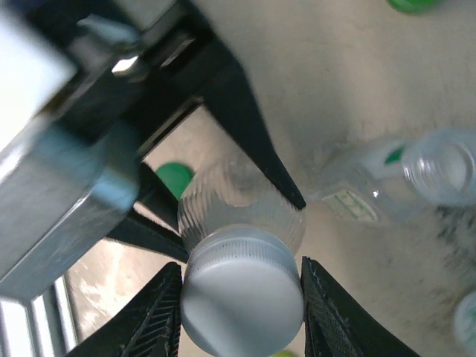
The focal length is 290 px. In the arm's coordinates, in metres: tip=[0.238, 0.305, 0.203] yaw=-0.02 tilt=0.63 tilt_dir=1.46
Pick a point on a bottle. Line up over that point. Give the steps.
Bottle: pixel (242, 232)
Where the gripper would land: (242, 276)
Gap right in the image ~ 0.001 m
Gap up in the image ~ 0.015 m
Image right, in the arm's axes = (cos(yaw), sin(yaw)) = (cos(-0.02), sin(-0.02)) = (1.000, -0.020)
Image up, in the arm's axes = (-sin(yaw), cos(yaw)) = (0.020, 1.000)
Move = gap right * image right + gap up * image up = 0.001 * (1.000, -0.020) + 0.015 * (0.020, 1.000) = (0.001, 0.015) m
Goal = tip + move = (0.238, 0.305) + (0.001, 0.015) = (0.239, 0.320) m
Length of the move = sqrt(0.001**2 + 0.015**2) = 0.015 m
Already lined up (within 0.02 m)? 0.015 < 0.02, so yes
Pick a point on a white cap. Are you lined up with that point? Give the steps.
White cap: pixel (242, 303)
Where the gripper would land: (242, 276)
Gap right in the image ~ 0.000 m
Gap up in the image ~ -0.007 m
Image right, in the arm's axes = (cos(yaw), sin(yaw)) = (cos(-0.02), sin(-0.02)) = (1.000, -0.020)
Image up, in the arm's axes = (-sin(yaw), cos(yaw)) = (0.020, 1.000)
Move = gap right * image right + gap up * image up = 0.000 * (1.000, -0.020) + (-0.007) * (0.020, 1.000) = (0.000, -0.007) m
Goal = tip + move = (0.238, 0.305) + (0.000, -0.007) = (0.238, 0.298) m
Length of the move = sqrt(0.000**2 + (-0.007)**2) = 0.007 m
Lined up (within 0.02 m)? 0.007 < 0.02, so yes
